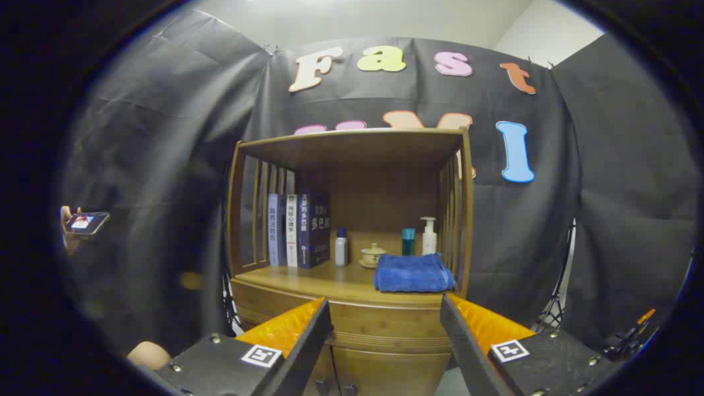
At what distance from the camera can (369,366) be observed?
34.5cm

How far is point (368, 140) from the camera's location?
48.3 centimetres

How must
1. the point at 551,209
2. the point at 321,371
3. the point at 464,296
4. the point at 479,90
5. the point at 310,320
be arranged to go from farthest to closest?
the point at 479,90, the point at 551,209, the point at 321,371, the point at 464,296, the point at 310,320

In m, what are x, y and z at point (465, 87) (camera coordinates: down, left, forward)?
(-0.593, -0.475, 0.762)

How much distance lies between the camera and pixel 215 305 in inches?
26.56

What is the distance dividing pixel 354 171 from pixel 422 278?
0.509 meters

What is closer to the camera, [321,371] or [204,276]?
[321,371]

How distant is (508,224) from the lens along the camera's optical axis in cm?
67.9

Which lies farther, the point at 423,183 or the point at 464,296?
the point at 423,183

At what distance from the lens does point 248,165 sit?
2.980 ft

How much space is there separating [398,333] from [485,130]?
0.873 metres

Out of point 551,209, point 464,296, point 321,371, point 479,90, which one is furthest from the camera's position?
point 479,90

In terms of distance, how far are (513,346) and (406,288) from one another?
38.2cm

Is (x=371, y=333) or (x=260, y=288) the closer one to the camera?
(x=371, y=333)

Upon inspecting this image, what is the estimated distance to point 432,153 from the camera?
0.536 m

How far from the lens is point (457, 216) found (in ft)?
1.479

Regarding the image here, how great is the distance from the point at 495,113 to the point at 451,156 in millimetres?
500

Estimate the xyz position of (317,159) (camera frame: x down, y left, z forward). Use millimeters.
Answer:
(-136, 108, 660)

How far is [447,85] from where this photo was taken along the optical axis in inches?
30.69

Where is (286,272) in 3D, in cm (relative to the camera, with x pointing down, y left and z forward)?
(23.3, 19.2, 56.5)

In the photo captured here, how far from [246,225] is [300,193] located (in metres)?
0.413

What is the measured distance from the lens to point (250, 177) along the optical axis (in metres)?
0.910

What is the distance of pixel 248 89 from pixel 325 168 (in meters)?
0.723
